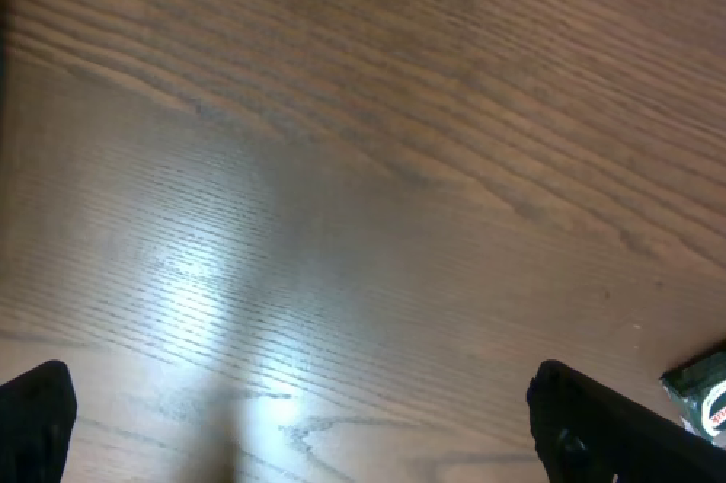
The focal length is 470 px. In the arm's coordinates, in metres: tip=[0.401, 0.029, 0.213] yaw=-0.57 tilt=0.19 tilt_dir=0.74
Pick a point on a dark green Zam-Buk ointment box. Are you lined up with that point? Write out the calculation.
Dark green Zam-Buk ointment box: pixel (712, 386)
Where the gripper would land: (278, 184)
Offset right in the picture ≈ 0.318 m
Offset up in the picture ≈ -0.143 m
Picture right, in the arm's axes = (cos(yaw), sin(yaw)) = (cos(-0.57), sin(-0.57)) = (0.842, -0.540)
Picture up, in the arm's axes = (-sin(yaw), cos(yaw)) = (0.540, 0.842)
Move = offset right × picture right + offset up × picture up = 0.318 × (0.842, -0.540) + (-0.143) × (0.540, 0.842) = (0.191, -0.292) m
Target = tip + move = (0.401, 0.029) + (0.191, -0.292) = (0.592, -0.263) m
Distance to move = √(0.191² + (-0.292)²) = 0.349 m
Lined up (within 0.02 m)? 0.349 ≥ 0.02, so no
